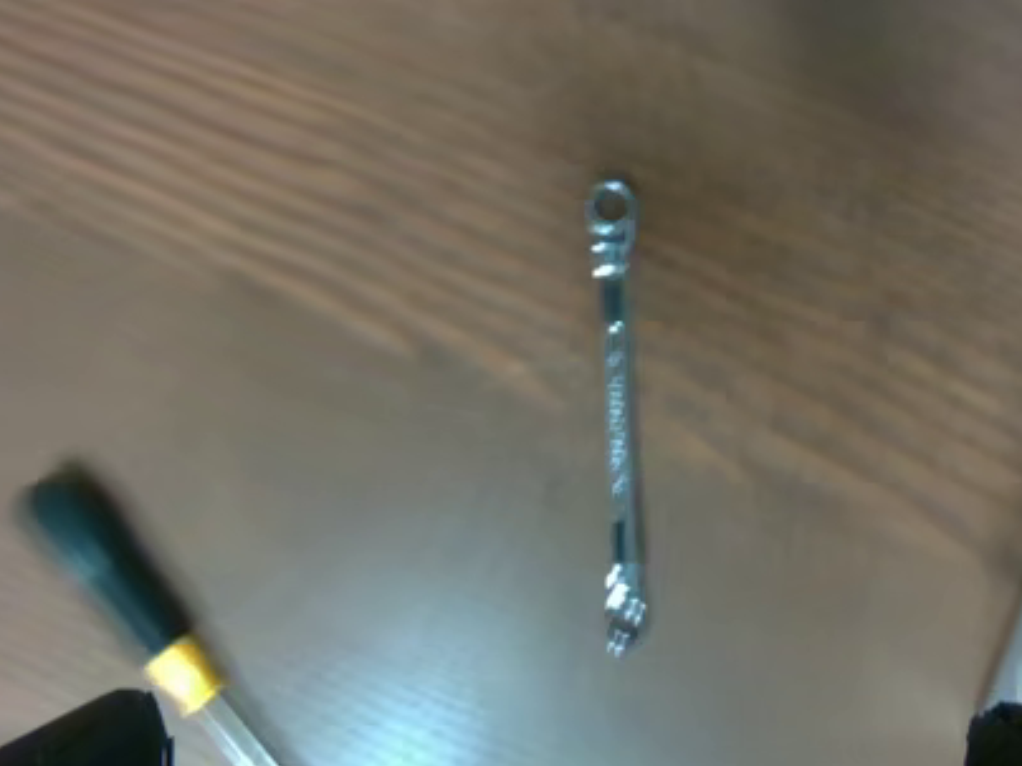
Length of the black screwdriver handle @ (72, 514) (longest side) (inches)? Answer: About 3 inches, I think.
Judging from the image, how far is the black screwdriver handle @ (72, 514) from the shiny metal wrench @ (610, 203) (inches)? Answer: Just about 9 inches.
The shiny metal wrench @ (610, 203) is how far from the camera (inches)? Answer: Depth: 12 inches.
